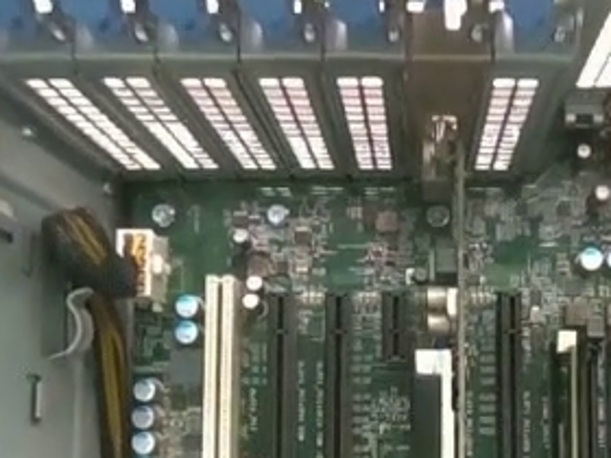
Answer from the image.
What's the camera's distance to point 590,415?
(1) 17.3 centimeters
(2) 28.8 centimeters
2
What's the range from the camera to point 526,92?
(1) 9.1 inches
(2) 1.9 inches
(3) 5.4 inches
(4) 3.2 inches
1
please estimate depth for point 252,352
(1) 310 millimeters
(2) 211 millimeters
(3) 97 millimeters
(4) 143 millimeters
1
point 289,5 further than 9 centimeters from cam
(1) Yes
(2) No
1
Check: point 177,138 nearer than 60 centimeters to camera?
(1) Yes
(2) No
1
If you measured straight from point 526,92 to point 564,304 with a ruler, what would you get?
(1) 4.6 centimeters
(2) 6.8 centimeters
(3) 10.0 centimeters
3
